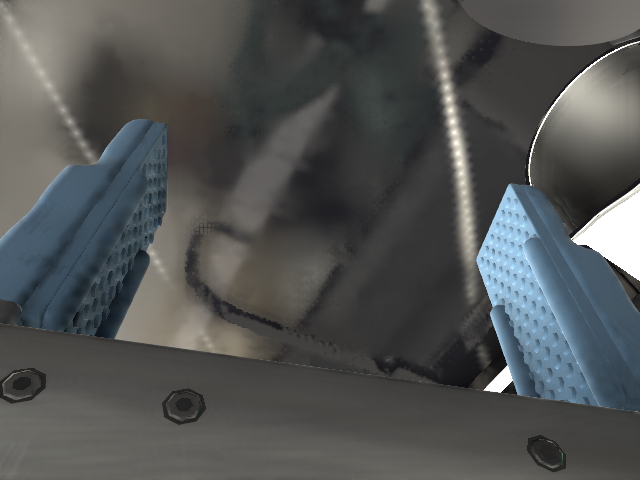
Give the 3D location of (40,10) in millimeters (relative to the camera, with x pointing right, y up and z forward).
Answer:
(-214, 175, 406)

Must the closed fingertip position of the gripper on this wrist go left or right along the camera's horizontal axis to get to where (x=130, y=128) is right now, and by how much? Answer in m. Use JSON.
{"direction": "left", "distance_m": 0.052}

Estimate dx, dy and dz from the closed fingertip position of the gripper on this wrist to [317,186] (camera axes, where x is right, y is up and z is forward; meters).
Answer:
(-0.006, 0.038, 0.349)

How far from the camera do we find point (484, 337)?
62.2 cm

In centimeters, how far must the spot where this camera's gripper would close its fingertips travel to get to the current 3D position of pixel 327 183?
35.0

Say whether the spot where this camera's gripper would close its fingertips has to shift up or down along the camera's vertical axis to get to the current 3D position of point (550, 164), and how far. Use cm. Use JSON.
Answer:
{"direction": "up", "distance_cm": 4.2}

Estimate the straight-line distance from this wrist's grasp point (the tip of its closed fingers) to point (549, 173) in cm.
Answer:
28.5

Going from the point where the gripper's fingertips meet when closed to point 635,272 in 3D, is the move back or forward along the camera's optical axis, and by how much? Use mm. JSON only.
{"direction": "forward", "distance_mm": 190}

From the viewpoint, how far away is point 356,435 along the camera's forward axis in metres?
0.061

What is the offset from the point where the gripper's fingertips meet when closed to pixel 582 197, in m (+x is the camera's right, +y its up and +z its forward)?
(0.194, 0.019, 0.246)

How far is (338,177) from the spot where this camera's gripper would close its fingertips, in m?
0.349

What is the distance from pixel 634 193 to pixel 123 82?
380 mm

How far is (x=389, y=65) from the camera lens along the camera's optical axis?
0.446 meters

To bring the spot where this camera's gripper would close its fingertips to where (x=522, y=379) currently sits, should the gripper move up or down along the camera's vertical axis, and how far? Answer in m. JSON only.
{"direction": "down", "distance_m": 0.044}

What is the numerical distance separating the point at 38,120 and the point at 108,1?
121 millimetres

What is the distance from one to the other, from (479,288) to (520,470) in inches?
21.40

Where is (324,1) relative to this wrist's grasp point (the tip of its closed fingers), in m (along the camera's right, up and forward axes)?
(0.000, 0.174, 0.263)

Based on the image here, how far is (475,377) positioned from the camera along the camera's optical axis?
65.8 centimetres

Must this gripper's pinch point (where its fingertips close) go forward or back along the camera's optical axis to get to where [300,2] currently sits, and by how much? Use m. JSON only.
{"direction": "forward", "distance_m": 0.262}

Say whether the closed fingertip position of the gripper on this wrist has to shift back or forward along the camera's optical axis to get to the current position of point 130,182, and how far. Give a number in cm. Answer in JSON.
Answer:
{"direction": "back", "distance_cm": 3.8}
